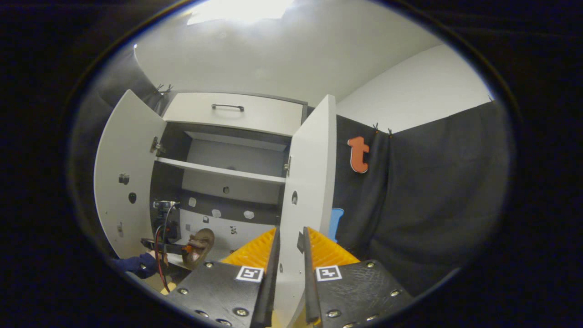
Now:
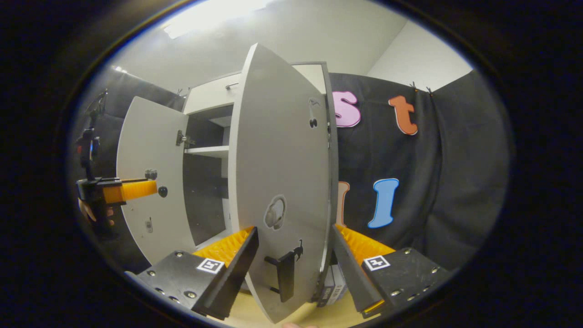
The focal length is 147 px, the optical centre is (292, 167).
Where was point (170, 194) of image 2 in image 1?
[138, 201]
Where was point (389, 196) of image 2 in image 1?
[335, 222]
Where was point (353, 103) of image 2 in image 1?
hidden
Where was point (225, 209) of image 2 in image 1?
[182, 220]
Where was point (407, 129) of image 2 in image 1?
[358, 168]
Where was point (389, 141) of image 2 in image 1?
[339, 176]
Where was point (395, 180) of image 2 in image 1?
[341, 210]
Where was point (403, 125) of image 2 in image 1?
[355, 164]
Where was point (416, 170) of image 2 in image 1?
[361, 202]
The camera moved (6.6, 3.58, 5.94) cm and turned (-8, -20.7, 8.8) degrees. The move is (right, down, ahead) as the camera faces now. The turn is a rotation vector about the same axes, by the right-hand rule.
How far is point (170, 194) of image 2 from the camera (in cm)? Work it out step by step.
In image 1: (138, 201)
Lens distortion: too large to triangulate
Depth by eye ≈ 35.8 cm
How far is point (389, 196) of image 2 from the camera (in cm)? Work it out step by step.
In image 1: (335, 222)
Lens distortion: too large to triangulate
Depth by eye ≈ 61.2 cm
